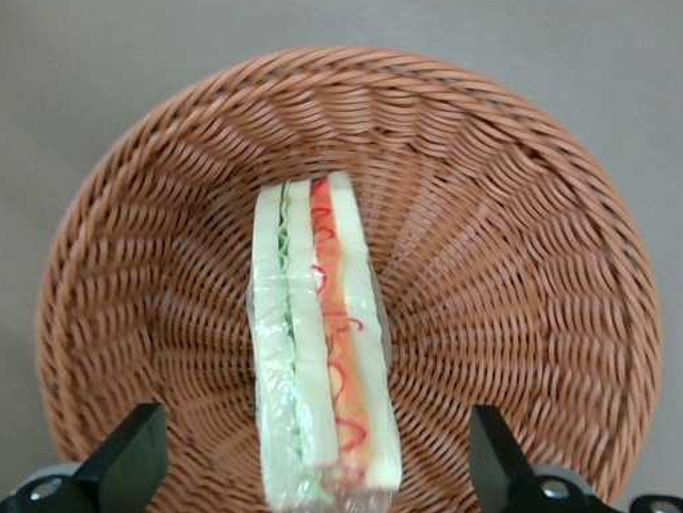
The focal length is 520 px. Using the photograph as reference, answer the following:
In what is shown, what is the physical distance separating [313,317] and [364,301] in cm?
2.2

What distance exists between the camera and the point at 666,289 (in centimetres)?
28.2

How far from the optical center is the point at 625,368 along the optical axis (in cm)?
24.1

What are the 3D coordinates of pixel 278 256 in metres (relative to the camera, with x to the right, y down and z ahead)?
(-0.027, 0.000, 0.228)

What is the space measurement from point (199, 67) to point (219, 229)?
8.8 centimetres

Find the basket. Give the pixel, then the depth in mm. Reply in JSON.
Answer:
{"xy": [517, 253], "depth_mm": 274}

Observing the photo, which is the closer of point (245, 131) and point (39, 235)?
point (245, 131)

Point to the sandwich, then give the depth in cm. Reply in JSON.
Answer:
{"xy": [322, 347], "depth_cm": 19.8}

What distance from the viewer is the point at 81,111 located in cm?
28.5

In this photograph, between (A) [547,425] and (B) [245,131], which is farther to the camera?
(A) [547,425]

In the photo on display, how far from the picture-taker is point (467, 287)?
0.276m

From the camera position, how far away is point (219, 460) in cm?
30.0

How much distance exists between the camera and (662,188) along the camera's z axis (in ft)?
0.895

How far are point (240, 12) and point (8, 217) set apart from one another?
0.573ft

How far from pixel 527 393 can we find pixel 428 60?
0.184m

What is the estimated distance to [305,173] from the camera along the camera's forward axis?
27.1cm

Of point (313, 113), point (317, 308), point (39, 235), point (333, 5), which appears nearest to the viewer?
point (317, 308)

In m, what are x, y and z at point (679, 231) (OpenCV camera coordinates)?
(0.187, -0.014, 0.276)

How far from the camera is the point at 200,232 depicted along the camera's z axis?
281 mm
